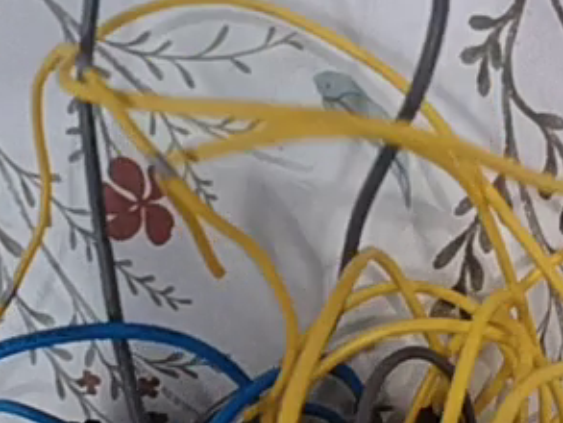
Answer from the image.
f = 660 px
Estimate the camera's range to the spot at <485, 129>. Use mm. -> 105 millimeters
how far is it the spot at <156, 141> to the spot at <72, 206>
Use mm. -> 18 millimeters
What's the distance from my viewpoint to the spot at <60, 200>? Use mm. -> 103 millimeters
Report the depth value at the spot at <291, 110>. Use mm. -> 103 millimeters
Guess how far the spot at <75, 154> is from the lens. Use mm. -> 103 millimeters
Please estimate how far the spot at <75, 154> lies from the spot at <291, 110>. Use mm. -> 36 millimeters
